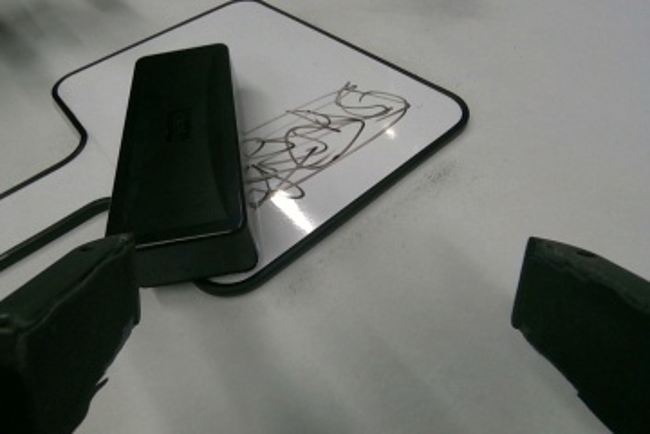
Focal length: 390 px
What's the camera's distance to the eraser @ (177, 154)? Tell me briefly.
The eraser @ (177, 154) lies at roughly 154 millimetres from the camera.
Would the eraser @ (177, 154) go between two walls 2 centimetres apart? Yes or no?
no
